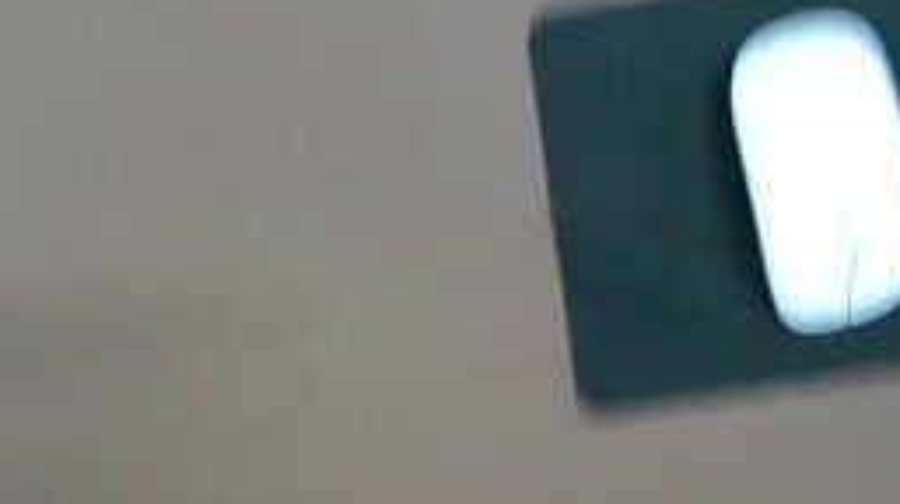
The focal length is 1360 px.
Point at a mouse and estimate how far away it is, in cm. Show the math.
Pixel: (817, 106)
Edges: (798, 16), (860, 322)
Apparent size = √((860 − 798)² + (322 − 16)²) = 312 px
Physical size ≈ 11.9 cm
Distance from the camera = focal length × physical size / apparent size = 1360 × 11.9 / 312 = 51.9 cm
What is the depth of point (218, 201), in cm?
53.0
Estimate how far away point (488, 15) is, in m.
0.508
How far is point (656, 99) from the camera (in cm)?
51.2
